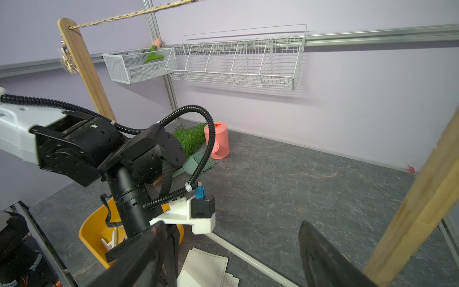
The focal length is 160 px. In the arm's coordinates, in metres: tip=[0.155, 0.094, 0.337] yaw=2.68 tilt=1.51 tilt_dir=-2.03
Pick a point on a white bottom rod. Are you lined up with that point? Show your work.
White bottom rod: at (233, 249)
Where the gripper would land, going straight down: below the image
Offset right in the image: about -0.022 m
Offset up in the image: about 0.153 m
Image right, in the arm's axes = (cos(yaw), sin(yaw)) = (cos(2.68), sin(2.68)) = (-0.895, 0.445)
Image up, in the arm's axes = (-sin(yaw), cos(yaw)) = (-0.445, -0.895)
Move = offset right * image right + offset up * image up = -0.022 * (-0.895, 0.445) + 0.153 * (-0.445, -0.895) = (-0.048, -0.147) m
Target = tip + move = (0.155, 0.094) + (-0.048, -0.147) = (0.107, -0.053) m
Distance to move = sqrt((-0.048)^2 + (-0.147)^2) = 0.155 m
Lined up (within 0.02 m)? 0.155 >= 0.02, so no
